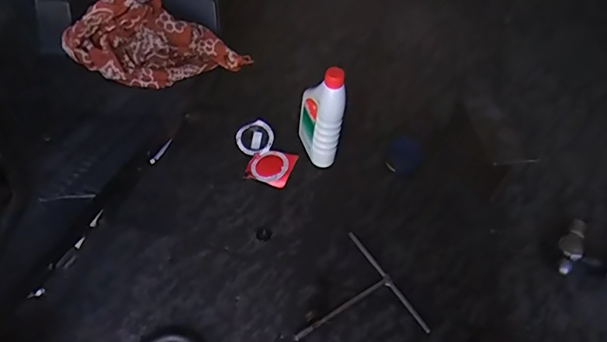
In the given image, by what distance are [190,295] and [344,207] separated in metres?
0.282

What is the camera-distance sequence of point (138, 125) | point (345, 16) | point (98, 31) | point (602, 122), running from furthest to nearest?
point (345, 16)
point (602, 122)
point (98, 31)
point (138, 125)

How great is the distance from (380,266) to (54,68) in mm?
515

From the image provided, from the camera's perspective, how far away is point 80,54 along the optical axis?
0.521m

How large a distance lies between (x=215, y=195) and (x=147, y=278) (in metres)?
0.176

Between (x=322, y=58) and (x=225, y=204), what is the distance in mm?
406

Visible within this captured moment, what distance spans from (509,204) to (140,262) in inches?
24.38

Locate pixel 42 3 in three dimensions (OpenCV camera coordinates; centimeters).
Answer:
(-29.9, -19.1, 52.6)

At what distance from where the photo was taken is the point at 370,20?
3.344 ft

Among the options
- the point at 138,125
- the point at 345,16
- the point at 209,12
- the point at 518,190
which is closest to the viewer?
the point at 138,125

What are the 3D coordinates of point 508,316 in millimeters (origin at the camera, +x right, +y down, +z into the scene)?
(300, 213, 672)

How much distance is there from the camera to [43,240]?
328mm

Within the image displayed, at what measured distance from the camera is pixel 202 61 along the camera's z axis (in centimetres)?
57.8

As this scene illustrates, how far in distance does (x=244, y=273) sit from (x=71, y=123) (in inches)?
13.68

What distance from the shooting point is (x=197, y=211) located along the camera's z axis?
746 millimetres

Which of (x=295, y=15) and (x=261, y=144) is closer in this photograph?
(x=261, y=144)

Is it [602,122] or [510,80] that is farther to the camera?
[510,80]

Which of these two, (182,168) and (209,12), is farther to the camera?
(182,168)

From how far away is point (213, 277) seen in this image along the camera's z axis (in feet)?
2.267

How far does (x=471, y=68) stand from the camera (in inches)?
44.60

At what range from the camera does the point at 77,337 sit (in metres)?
0.619

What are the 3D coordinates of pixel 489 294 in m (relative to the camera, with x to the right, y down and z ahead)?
(0.280, 0.185, 0.692)

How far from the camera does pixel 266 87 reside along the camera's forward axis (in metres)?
0.964
